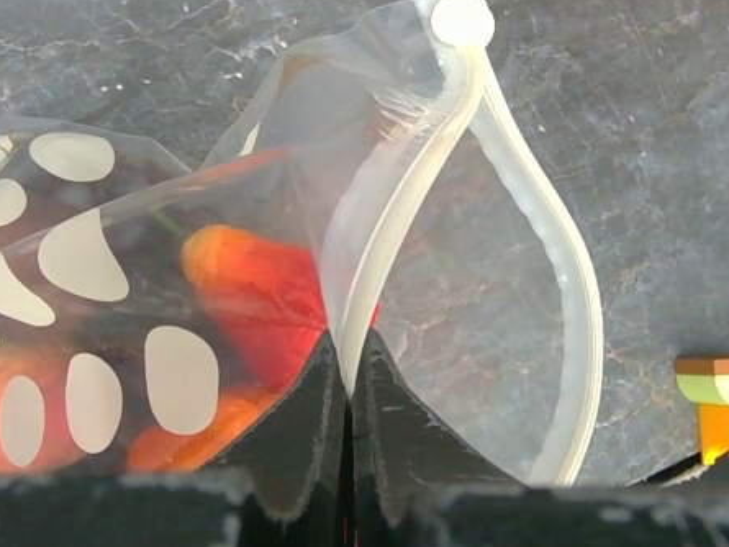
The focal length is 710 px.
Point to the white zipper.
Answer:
(416, 182)

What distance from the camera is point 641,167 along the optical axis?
1.507ft

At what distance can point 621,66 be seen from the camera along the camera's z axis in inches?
18.23

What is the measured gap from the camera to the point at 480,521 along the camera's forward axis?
0.03 meters

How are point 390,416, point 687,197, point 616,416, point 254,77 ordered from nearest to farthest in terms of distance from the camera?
point 390,416, point 254,77, point 616,416, point 687,197

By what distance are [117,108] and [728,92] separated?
410 mm

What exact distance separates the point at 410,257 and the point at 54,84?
7.90 inches

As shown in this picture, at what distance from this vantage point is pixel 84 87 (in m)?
0.34

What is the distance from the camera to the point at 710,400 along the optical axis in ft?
1.43

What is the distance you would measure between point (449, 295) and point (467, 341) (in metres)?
0.03

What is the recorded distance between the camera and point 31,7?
0.34m

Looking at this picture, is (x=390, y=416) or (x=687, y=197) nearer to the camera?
(x=390, y=416)

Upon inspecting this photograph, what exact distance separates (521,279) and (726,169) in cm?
18.8

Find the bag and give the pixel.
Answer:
[64,289]

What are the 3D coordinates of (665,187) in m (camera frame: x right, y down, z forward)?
(0.198, -0.057, 0.465)

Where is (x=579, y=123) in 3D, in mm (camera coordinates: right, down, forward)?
(135, -95, 445)

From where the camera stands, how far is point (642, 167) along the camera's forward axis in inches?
18.11

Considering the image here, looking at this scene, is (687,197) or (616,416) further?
(687,197)

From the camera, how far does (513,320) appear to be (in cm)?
41.3
